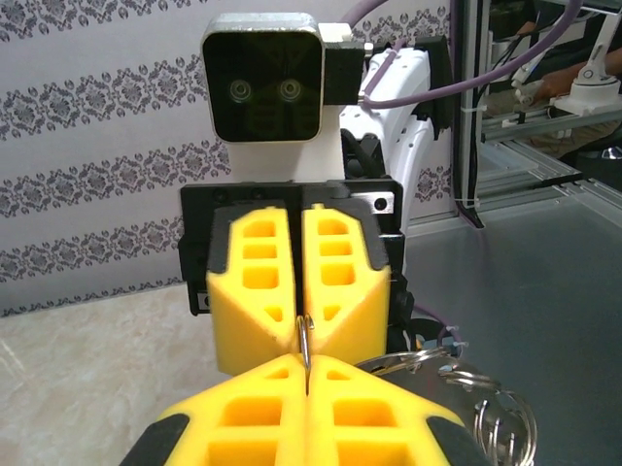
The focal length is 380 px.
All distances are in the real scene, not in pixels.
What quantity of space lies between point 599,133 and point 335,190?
1.302 meters

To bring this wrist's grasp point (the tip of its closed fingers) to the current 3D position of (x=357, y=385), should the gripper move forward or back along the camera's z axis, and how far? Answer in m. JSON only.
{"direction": "back", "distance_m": 0.019}

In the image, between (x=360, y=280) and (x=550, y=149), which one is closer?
(x=360, y=280)

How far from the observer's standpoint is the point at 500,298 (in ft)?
1.799

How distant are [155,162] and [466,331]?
568mm

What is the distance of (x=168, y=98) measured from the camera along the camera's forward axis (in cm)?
61.7

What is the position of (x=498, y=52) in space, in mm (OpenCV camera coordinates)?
(312, -296, 610)

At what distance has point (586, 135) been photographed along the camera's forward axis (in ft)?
3.601

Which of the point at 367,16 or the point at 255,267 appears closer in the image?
the point at 255,267

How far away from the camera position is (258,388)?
0.074 metres

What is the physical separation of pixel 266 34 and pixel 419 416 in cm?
11.8

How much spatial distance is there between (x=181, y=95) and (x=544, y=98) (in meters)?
1.081

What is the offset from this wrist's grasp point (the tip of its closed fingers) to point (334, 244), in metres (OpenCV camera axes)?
(0.009, -0.032, 0.032)

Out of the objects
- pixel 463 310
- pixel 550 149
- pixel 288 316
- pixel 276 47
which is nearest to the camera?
pixel 288 316

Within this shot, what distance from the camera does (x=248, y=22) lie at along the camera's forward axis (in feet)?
0.417

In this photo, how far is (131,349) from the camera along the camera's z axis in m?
0.589

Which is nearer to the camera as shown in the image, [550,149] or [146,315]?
[146,315]

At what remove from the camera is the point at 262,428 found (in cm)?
6.1

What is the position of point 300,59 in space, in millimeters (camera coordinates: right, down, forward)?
(-1, -60, 130)

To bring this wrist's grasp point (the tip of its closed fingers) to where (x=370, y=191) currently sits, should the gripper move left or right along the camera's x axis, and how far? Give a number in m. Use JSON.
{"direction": "right", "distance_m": 0.030}

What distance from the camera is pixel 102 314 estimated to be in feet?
2.237

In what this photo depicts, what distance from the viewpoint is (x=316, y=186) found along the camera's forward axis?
0.519ft

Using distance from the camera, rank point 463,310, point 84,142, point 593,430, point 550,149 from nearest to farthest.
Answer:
point 593,430, point 463,310, point 84,142, point 550,149

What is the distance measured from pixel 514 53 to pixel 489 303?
1.325ft

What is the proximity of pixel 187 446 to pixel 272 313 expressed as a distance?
50 millimetres

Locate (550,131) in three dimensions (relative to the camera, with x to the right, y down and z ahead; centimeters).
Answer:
(69.0, -29.4, 106.0)

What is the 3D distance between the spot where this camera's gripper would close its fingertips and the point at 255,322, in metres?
0.019
